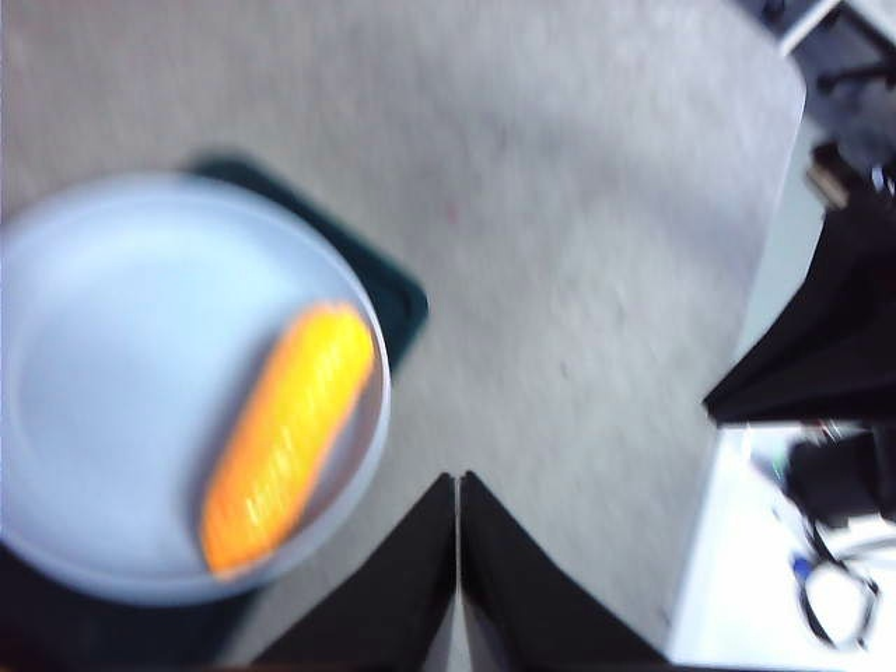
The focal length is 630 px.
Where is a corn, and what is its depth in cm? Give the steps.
Location: (287, 434)
Edge pixels: (215, 576), (350, 306)
Span in pixels = sqrt((350 - 215)^2 + (576 - 306)^2) = 302 px
Actual span ≈ 14.6 cm
Distance = focal length * actual span / span in pixels = 630 * 14.6 / 302 = 30.5 cm
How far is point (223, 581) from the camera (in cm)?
29.2
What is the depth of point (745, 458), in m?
0.477
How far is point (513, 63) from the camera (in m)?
0.534
